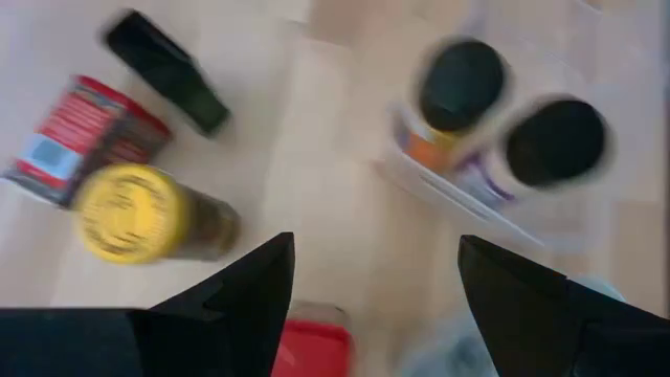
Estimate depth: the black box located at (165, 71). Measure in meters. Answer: 0.205
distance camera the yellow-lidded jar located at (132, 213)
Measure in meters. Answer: 0.160
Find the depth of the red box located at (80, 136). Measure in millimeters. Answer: 210
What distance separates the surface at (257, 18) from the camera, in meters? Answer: 0.305
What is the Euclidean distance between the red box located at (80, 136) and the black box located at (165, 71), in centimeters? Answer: 6.8
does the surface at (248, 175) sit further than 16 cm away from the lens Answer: Yes
